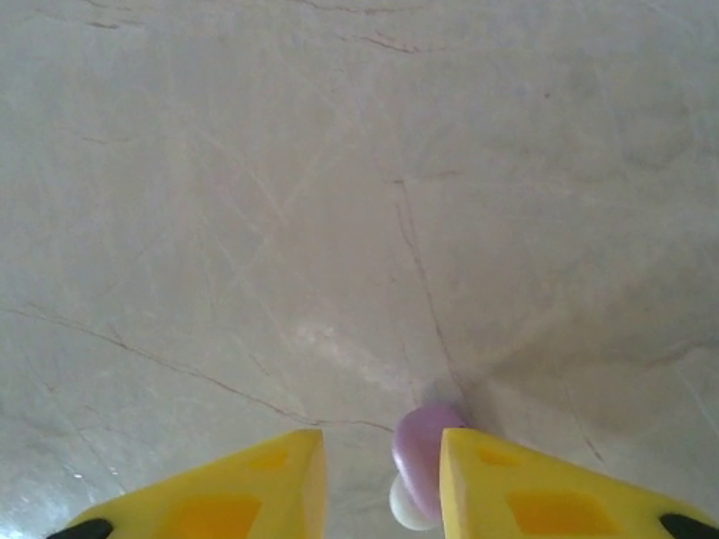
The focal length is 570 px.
How much is the distance from pixel (137, 425) to pixel (327, 133)? (in cm)
10.1 cm

Pick the nearer of pixel (366, 258) and pixel (32, 136).
pixel (366, 258)

Give me the depth of pixel (598, 369). (in cm)
9.8 cm

